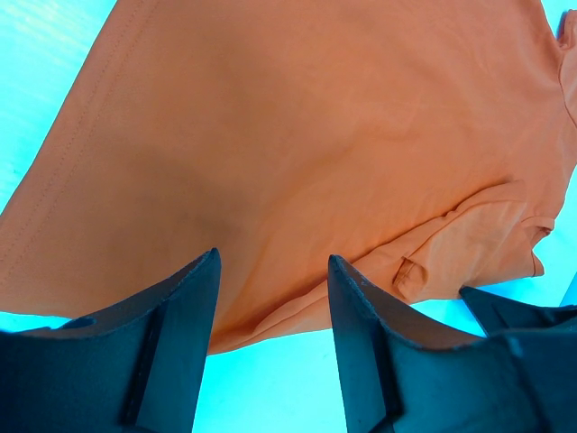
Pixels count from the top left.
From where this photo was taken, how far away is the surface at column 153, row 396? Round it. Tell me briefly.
Estimated at 8 centimeters.
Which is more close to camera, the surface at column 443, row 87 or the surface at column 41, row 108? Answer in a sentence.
Pretty sure it's the surface at column 41, row 108.
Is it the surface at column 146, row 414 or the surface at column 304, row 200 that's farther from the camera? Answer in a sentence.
I think the surface at column 304, row 200.
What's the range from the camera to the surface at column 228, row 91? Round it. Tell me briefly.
Approximately 23 centimeters.
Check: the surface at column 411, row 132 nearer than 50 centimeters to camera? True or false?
True.
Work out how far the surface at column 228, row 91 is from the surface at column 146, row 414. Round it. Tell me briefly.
Roughly 20 centimeters in a straight line.
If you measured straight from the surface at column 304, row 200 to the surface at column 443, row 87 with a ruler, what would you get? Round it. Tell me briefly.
Around 18 centimeters, point to point.
